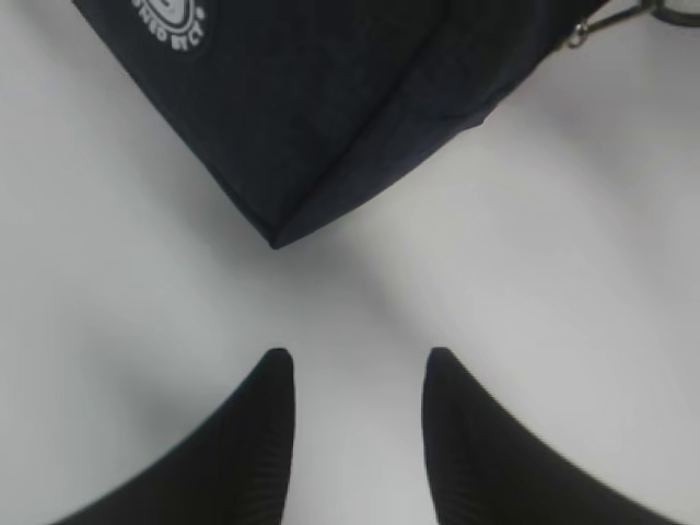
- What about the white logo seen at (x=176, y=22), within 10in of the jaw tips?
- yep
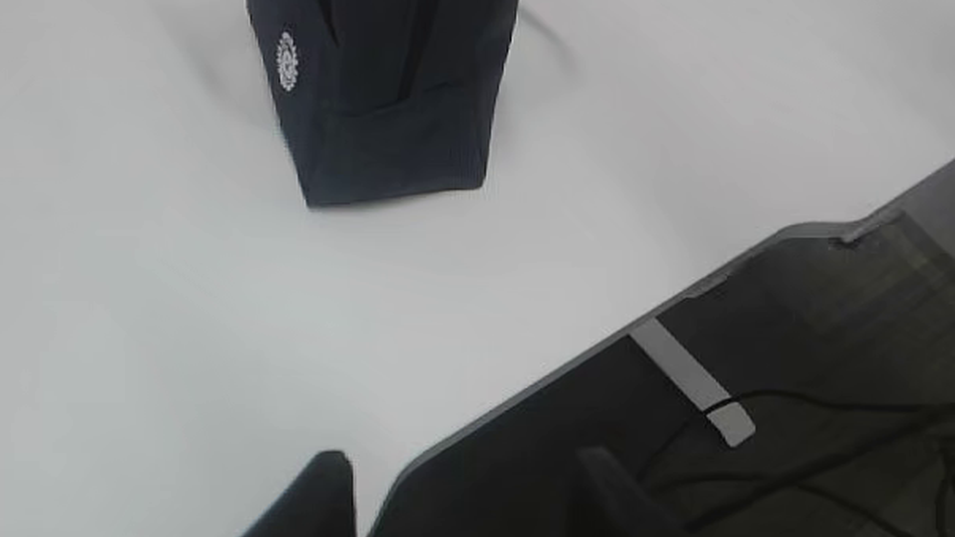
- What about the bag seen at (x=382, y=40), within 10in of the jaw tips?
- nope
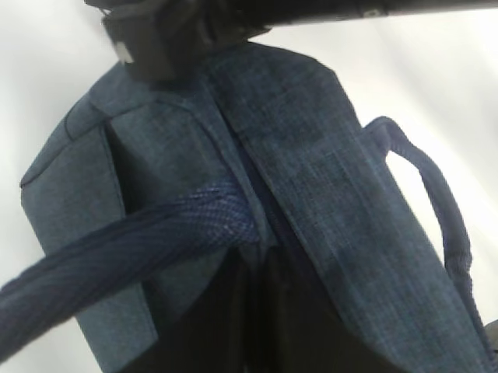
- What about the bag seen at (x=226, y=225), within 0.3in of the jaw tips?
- nope
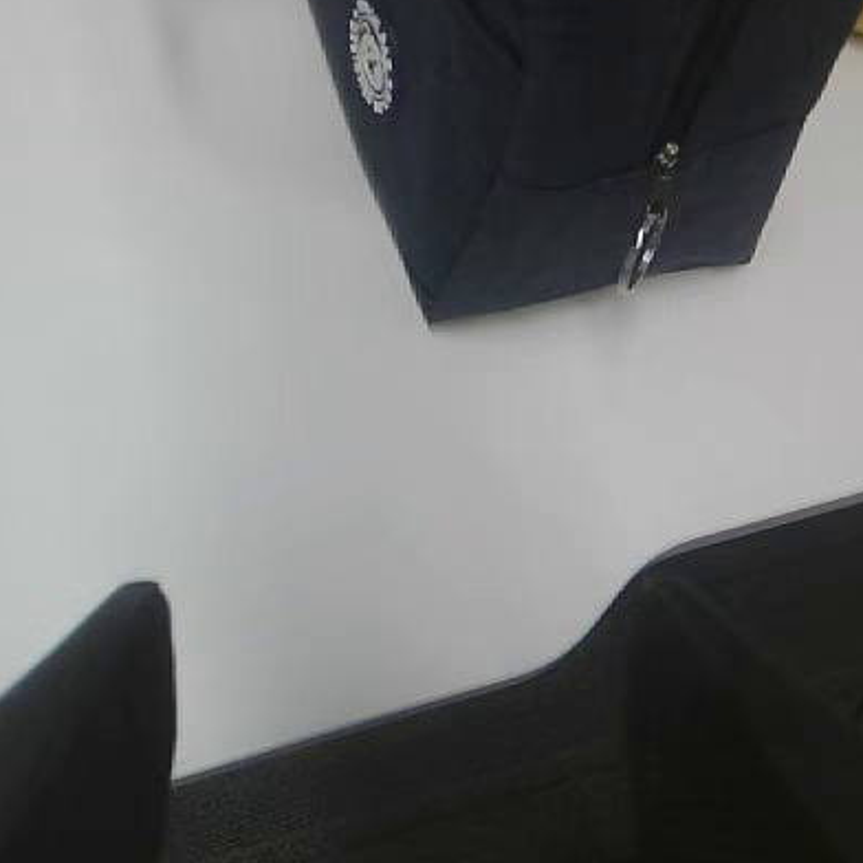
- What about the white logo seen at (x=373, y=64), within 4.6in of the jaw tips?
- nope
